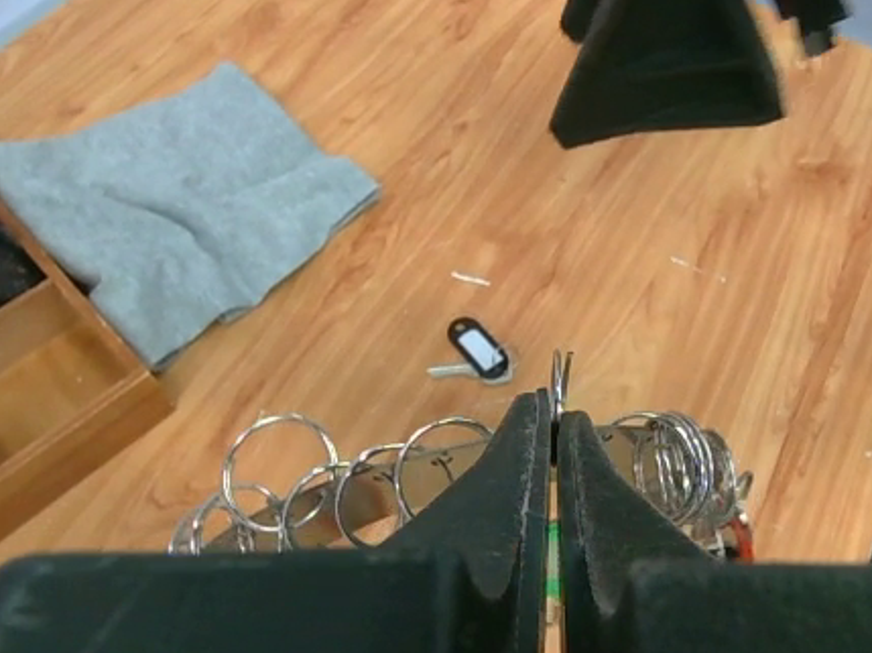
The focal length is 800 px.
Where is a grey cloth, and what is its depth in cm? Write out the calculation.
Pixel: (190, 200)
Opposite edges: (69, 272), (271, 98)
Size in the image = √((271 - 69)² + (272 - 98)²) = 267 px
Real size ≈ 18.0 cm
Depth = focal length · real size / size in the image = 800 · 18.0 / 267 = 53.9 cm
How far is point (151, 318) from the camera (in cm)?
46.2
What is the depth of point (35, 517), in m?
0.43
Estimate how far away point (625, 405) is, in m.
0.49
